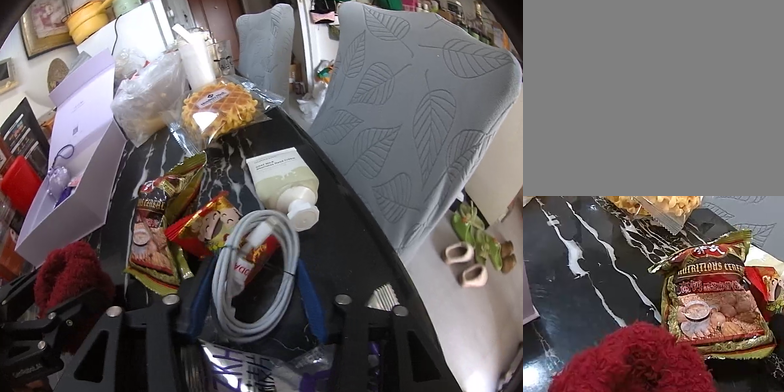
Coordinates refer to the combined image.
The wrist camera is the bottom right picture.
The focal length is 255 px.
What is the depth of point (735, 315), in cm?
16.1
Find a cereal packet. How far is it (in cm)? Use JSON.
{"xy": [715, 306], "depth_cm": 16.2}
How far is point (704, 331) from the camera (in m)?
0.158
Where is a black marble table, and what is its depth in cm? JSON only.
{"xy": [572, 268], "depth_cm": 20.3}
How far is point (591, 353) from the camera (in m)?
0.095
